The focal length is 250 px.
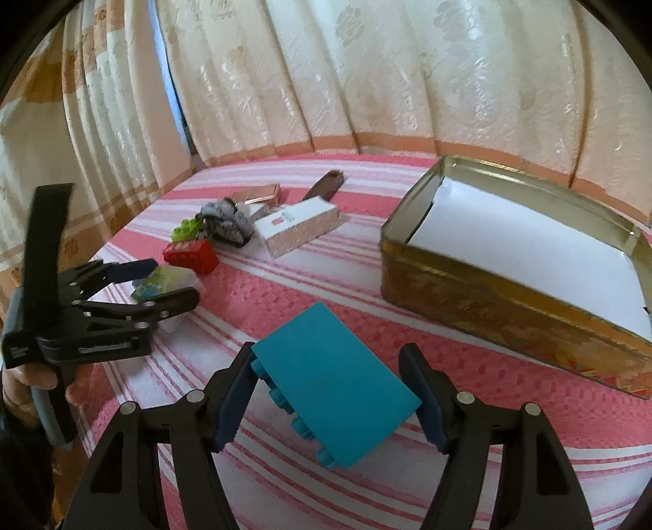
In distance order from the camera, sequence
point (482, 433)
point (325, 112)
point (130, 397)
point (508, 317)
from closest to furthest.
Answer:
point (482, 433)
point (508, 317)
point (130, 397)
point (325, 112)

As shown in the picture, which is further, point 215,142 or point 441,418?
point 215,142

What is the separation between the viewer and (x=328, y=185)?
30.9 cm

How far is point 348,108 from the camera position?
0.396 meters

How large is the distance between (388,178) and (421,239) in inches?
6.46

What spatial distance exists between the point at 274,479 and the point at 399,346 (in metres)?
0.109

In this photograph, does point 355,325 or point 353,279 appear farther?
point 353,279

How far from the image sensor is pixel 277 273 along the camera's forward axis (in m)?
0.219

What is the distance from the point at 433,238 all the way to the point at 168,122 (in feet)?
2.374

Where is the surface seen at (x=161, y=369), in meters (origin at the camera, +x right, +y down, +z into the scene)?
(-0.135, 0.072, 0.160)

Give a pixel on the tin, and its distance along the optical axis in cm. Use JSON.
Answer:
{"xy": [489, 298], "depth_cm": 11.6}

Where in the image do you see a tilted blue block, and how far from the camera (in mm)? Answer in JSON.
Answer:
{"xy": [336, 385], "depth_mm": 87}

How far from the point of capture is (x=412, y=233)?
213 mm

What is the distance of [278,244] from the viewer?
22.7cm

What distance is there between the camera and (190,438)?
0.052 meters

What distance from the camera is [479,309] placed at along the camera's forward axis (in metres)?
0.125

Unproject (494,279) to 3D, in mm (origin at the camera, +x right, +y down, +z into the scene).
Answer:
(85, 0, 108)

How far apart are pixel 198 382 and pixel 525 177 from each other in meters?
0.372

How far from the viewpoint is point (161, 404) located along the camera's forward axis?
13.8cm
